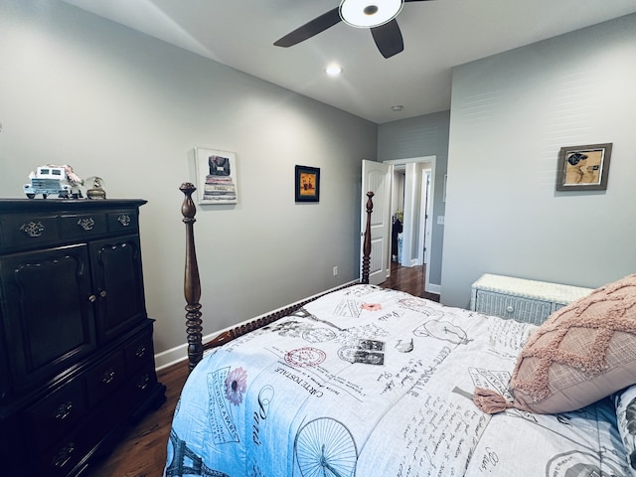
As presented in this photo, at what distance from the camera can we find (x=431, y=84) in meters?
2.98

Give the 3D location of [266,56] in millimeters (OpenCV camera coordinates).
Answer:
(-452, -1610, 2387)

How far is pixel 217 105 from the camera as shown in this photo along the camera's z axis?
2533mm

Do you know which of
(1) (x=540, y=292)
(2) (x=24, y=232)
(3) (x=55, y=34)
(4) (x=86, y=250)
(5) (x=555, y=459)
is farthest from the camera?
(1) (x=540, y=292)

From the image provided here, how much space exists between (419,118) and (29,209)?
4.35 meters

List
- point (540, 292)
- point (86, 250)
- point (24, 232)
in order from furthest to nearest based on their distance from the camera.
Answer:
point (540, 292), point (86, 250), point (24, 232)

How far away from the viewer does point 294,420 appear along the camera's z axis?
905 mm

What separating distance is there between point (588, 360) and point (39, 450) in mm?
2106

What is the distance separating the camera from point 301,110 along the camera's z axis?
3301 millimetres

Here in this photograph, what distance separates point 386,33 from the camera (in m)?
1.64

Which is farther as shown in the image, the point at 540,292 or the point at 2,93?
the point at 540,292

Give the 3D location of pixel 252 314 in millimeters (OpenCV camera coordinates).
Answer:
(-734, 857, 3047)

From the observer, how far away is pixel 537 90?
2250 mm

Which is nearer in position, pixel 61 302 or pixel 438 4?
pixel 61 302

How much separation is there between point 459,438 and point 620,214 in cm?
236

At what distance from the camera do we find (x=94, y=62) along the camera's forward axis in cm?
185

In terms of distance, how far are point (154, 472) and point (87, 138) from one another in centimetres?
211

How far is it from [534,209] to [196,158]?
2995 millimetres

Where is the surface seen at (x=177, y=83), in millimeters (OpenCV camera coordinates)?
(-1184, -1301, 2275)

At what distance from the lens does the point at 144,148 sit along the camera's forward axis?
213 centimetres

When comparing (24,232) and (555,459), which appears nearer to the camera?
(555,459)

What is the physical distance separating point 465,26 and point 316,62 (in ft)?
3.97

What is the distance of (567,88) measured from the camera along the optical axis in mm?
2133
